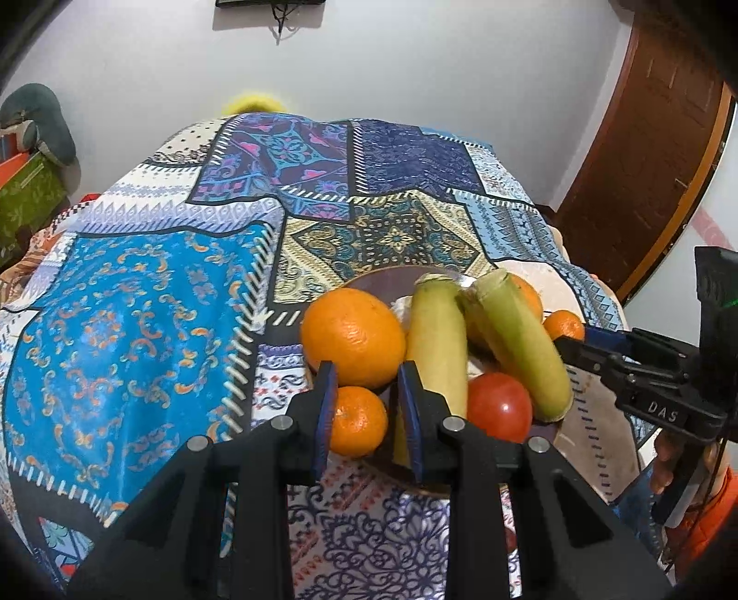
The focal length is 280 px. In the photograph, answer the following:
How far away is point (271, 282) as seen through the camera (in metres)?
0.22

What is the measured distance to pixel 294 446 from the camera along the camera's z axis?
7.1 cm

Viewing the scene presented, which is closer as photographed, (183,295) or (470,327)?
(470,327)

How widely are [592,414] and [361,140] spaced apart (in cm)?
48.5

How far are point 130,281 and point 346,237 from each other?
21.1cm

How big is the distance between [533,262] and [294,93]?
1.07m

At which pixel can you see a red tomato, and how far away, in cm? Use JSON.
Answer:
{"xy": [500, 406], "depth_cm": 12.8}

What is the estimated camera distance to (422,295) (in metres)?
0.16

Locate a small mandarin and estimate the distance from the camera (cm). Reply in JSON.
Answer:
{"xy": [357, 423], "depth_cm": 11.8}

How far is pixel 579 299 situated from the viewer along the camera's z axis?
27.4 cm

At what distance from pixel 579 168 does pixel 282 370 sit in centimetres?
227.8

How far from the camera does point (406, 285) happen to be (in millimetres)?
238

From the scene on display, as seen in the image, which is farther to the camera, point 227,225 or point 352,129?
point 352,129

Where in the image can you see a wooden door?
[646, 161]

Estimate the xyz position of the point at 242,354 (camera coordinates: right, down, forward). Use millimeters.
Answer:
(-80, 36, 162)

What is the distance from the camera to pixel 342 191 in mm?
337

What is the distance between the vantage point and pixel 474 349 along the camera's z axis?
170 millimetres

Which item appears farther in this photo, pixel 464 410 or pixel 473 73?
pixel 473 73

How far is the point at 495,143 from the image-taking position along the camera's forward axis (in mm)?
1312

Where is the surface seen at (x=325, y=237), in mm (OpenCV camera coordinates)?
(-45, -60, 279)
